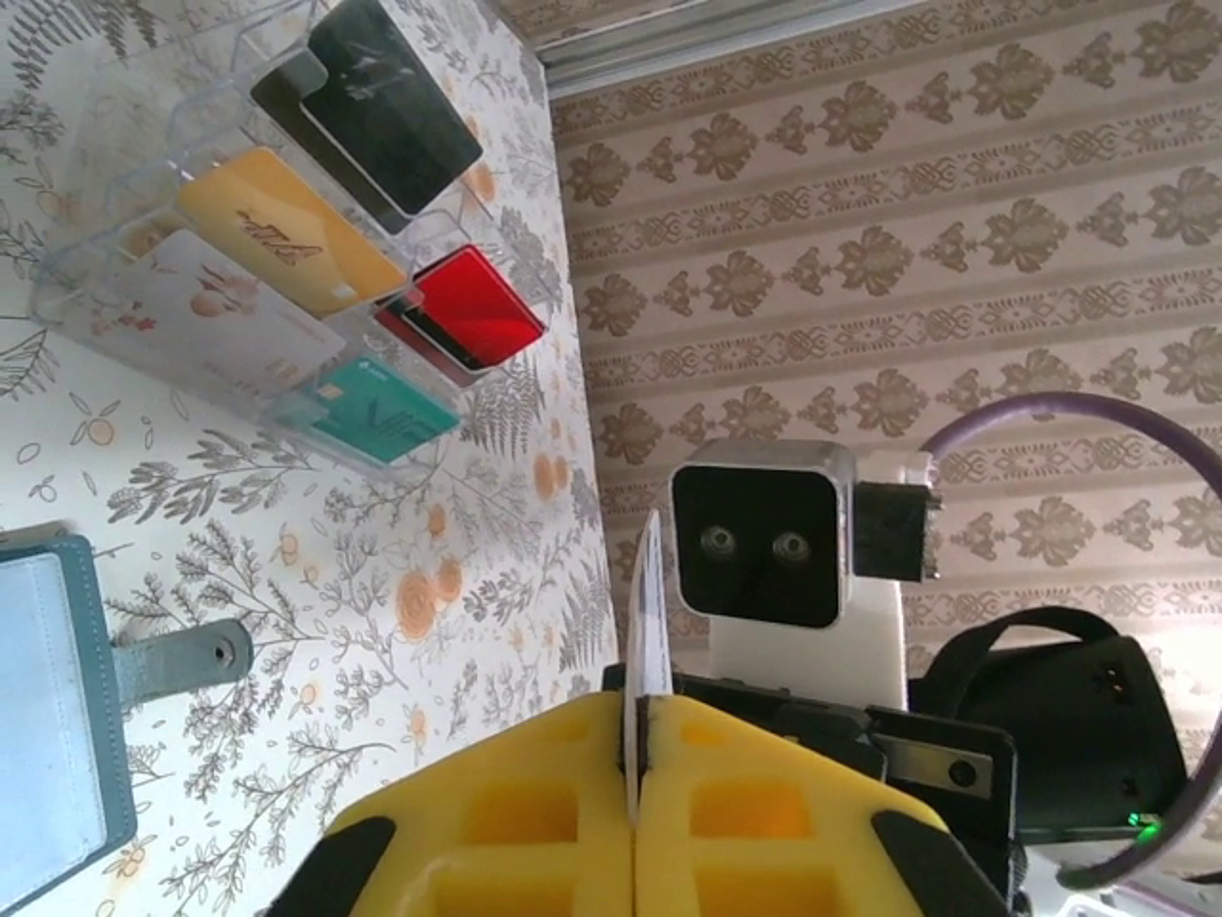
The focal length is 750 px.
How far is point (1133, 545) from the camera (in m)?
0.666
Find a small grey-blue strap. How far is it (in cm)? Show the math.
Location: (182, 660)
Endpoints: (116, 679), (253, 644)
Size in pixels = √((253 − 116)² + (679 − 644)²) = 141 px
Physical size ≈ 4.8 cm
Distance from the camera = focal length × physical size ÷ size in pixels = 750 × 4.8 ÷ 141 = 25.5 cm
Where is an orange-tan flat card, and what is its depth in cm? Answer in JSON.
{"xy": [287, 230], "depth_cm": 27.5}
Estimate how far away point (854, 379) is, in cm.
73.6
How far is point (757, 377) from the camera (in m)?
0.766
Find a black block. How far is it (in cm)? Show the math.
Location: (392, 96)
Endpoints: (306, 40), (448, 187)
Size in pixels = √((448 − 306)² + (187 − 40)²) = 204 px
Physical size ≈ 8.0 cm
Distance from the camera = focal length × physical size ÷ size in pixels = 750 × 8.0 ÷ 204 = 29.4 cm
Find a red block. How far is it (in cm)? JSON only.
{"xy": [468, 306], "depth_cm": 36.1}
